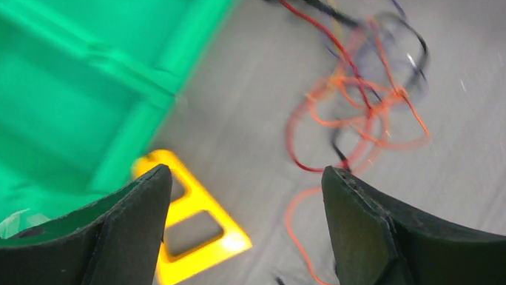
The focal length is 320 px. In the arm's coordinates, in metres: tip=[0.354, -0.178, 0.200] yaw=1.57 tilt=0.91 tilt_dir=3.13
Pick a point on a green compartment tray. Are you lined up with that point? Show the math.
Green compartment tray: at (80, 32)
Spot straight below the gripper: (250, 157)
Error right in the picture ~ -0.129 m
Error up in the picture ~ 0.097 m
Picture right, in the arm's axes = (cos(yaw), sin(yaw)) = (cos(1.57), sin(1.57)) = (0.001, 1.000)
Picture up, in the arm's axes = (-sin(yaw), cos(yaw)) = (-1.000, 0.001)
Move = error right * picture right + error up * picture up = -0.129 * (0.001, 1.000) + 0.097 * (-1.000, 0.001) = (-0.097, -0.129) m
Goal = tip + move = (0.354, -0.178) + (-0.097, -0.129) = (0.257, -0.307) m
Length of the move = sqrt((-0.097)**2 + (-0.129)**2) = 0.161 m
Lined up (within 0.02 m)? 0.161 >= 0.02, so no
